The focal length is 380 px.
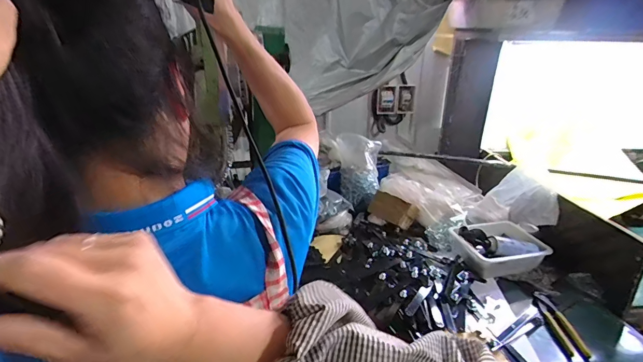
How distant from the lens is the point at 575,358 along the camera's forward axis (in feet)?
2.76

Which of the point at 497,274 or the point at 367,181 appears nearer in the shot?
the point at 497,274

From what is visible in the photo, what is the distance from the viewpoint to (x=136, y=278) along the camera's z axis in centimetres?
20.8

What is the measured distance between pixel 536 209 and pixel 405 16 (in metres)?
0.84

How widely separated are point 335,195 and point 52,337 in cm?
116.3

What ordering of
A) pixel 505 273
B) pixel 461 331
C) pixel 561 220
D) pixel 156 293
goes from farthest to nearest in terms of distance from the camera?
pixel 561 220, pixel 505 273, pixel 461 331, pixel 156 293

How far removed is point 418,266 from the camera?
3.382 ft

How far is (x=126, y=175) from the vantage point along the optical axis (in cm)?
34.2

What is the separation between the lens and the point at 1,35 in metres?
0.22

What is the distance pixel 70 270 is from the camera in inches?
7.32

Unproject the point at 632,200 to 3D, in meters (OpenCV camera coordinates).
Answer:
(1.740, 0.112, 2.133)

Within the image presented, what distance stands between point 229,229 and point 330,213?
0.89 metres

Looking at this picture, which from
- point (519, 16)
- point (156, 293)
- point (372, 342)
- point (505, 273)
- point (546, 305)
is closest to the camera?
point (156, 293)

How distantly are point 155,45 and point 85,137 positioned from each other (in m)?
0.11

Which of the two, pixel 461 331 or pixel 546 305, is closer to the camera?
pixel 461 331

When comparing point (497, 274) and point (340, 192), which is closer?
point (497, 274)

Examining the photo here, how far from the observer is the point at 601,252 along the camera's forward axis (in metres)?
1.11

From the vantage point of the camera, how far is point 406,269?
1.01 metres

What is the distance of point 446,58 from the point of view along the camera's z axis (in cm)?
174.0

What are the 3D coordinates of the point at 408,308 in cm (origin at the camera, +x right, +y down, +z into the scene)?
(20.4, 29.7, 88.8)

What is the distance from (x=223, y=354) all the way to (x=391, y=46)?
1528 millimetres

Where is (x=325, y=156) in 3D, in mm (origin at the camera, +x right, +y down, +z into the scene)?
(17, -95, 1507)

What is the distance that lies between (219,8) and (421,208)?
3.238 feet
